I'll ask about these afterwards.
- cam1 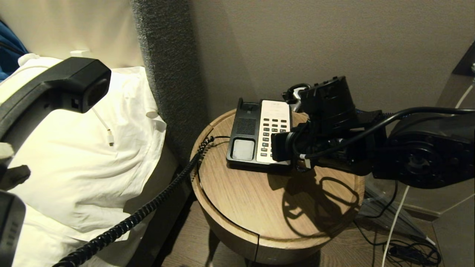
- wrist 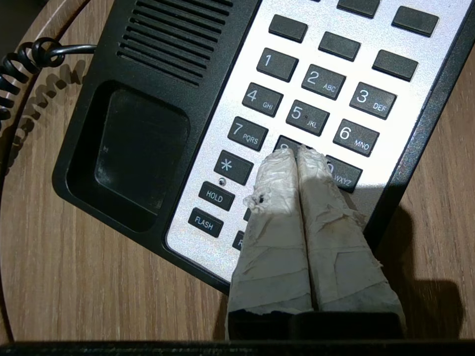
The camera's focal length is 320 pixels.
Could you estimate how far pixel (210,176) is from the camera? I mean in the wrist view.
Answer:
roughly 0.131 m
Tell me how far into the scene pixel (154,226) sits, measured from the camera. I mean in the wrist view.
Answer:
roughly 0.139 m
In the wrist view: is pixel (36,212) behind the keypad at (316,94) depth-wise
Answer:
yep
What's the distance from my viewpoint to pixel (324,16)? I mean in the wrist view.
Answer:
roughly 0.115 m
